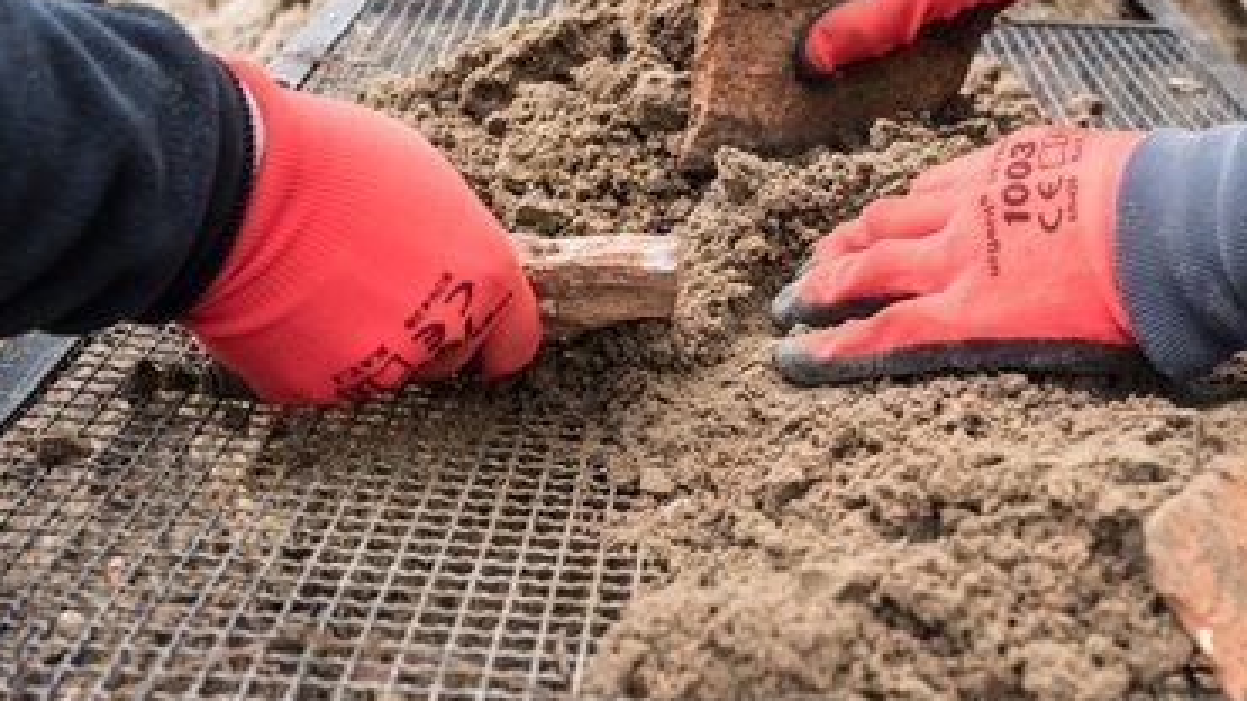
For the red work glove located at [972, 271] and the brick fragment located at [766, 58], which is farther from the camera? the brick fragment
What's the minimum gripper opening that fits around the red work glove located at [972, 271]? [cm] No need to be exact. approximately 10 cm
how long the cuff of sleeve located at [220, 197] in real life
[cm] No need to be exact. approximately 10 cm
